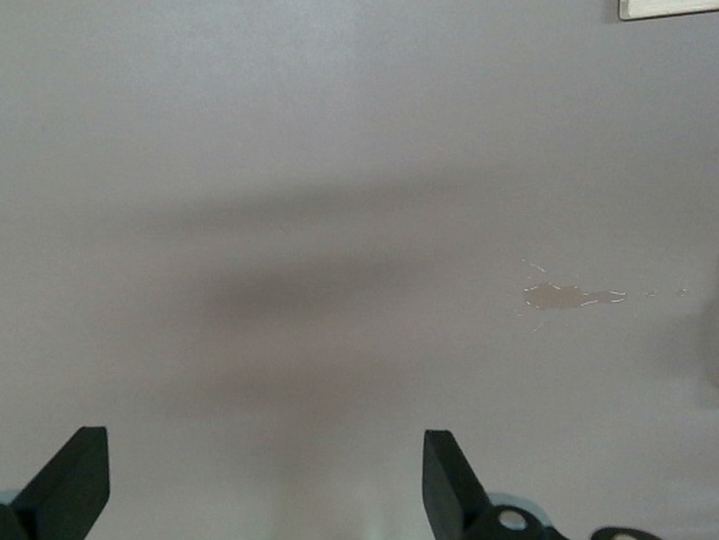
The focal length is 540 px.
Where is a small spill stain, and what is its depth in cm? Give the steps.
Location: (547, 296)
Edges: (525, 296), (626, 296)
Apparent size = 626 - 525 = 101 px
Actual size ≈ 11.2 cm
Distance = focal length * actual size / apparent size = 540 * 11.2 / 101 = 59.9 cm
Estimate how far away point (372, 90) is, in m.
0.52
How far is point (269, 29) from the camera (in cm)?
50.0
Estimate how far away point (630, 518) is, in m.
0.67
